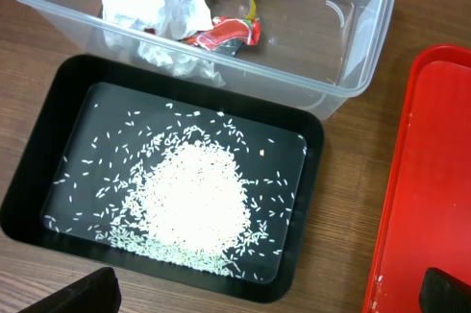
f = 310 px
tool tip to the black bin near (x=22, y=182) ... 31.5cm
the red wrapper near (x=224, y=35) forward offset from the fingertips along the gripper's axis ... 30.6cm
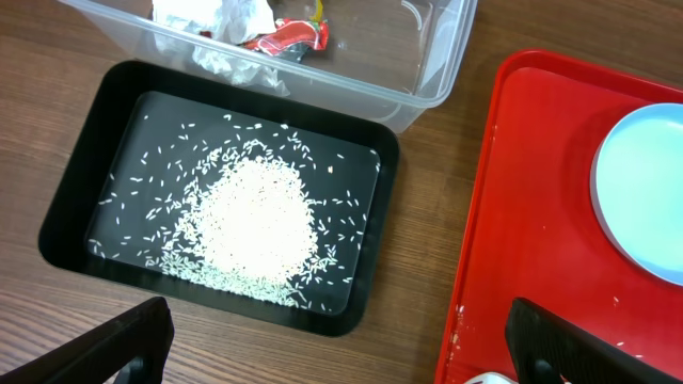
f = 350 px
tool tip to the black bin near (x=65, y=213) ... 31.6cm
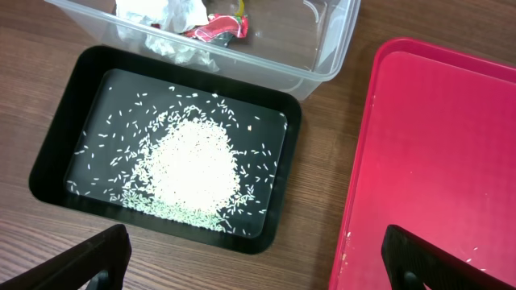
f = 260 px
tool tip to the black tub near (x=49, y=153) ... 31.5cm
